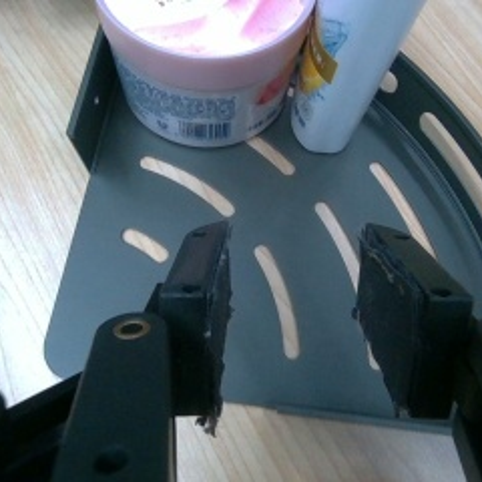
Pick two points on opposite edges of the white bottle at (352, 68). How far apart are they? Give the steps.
Physical size ≈ 3.5 cm
Opposite edges: (306, 43), (379, 82)
Apparent size = √((379 − 306)² + (82 − 43)²) = 83 px
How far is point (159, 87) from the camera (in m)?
0.187
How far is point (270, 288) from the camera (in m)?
0.213
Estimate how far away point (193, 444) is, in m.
0.188
